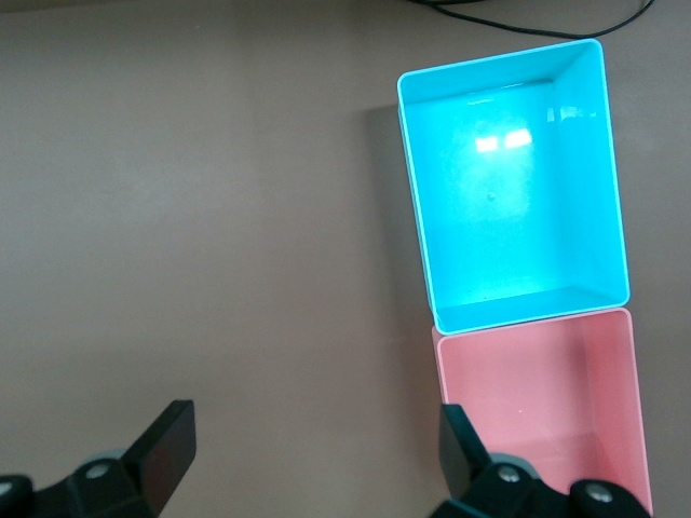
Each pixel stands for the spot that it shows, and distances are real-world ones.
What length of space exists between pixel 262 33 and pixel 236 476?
66.1 centimetres

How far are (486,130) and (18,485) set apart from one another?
2.015 feet

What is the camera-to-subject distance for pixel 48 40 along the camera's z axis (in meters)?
0.597

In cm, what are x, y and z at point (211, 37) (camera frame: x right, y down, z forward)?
(-19.6, -31.9, 59.1)

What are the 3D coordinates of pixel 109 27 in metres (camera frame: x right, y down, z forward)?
(-0.342, -0.335, 0.594)

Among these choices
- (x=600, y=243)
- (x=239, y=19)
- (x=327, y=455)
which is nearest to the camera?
(x=600, y=243)

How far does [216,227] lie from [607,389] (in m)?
0.604

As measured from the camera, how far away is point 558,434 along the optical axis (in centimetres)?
62.5

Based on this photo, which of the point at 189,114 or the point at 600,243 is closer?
the point at 600,243

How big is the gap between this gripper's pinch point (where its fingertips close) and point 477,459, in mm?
68

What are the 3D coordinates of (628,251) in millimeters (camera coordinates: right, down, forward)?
(407, -13, 600)

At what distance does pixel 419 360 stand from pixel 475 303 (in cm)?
11.8

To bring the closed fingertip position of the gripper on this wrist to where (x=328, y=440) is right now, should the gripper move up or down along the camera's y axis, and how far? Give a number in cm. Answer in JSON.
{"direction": "down", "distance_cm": 21.5}

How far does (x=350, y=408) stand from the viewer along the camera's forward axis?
63.0cm

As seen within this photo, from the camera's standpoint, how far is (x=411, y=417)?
62.9cm

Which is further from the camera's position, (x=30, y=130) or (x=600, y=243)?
(x=30, y=130)

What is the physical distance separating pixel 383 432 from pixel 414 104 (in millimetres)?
487

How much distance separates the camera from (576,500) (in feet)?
0.313

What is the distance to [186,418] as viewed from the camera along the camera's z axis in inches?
5.58

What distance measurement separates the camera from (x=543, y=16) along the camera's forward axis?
578mm

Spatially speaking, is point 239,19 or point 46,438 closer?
point 239,19

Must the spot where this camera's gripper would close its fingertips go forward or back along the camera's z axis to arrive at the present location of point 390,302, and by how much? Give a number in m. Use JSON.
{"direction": "forward", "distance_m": 0.452}

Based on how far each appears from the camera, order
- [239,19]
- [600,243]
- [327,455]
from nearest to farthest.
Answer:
[600,243]
[239,19]
[327,455]

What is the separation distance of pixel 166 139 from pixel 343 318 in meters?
0.368

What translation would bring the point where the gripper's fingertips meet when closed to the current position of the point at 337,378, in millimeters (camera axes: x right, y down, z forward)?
(-6, 117, 463)

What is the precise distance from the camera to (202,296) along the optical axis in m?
0.622

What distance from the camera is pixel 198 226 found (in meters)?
0.614
